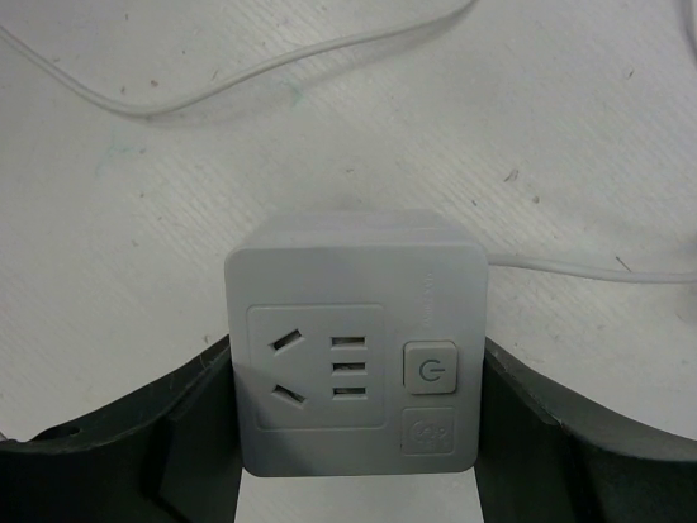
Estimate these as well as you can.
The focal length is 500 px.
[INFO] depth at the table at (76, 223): 0.245m
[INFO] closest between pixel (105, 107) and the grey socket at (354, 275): The grey socket at (354, 275)
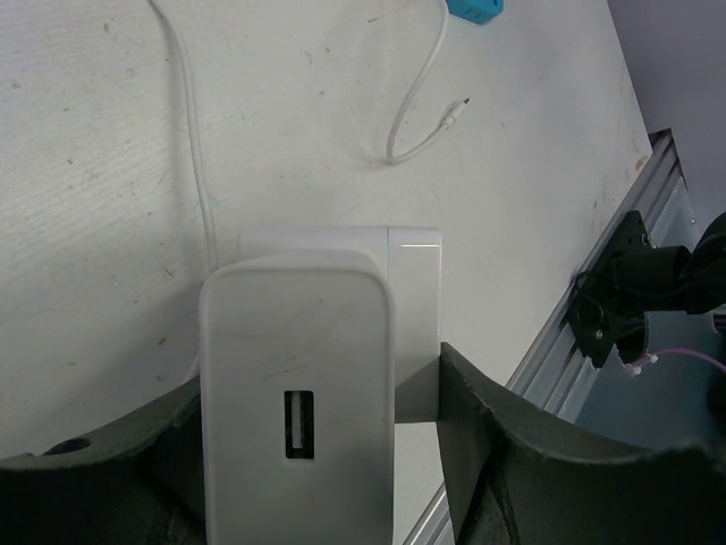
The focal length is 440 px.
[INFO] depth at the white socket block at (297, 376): 0.078m
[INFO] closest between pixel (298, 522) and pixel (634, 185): Pixel (298, 522)
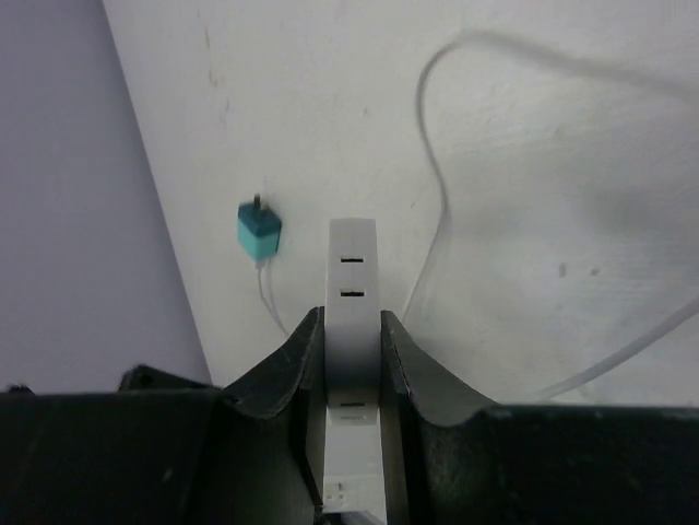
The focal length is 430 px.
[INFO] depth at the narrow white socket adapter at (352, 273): 0.132m
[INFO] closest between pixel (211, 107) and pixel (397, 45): Pixel (397, 45)
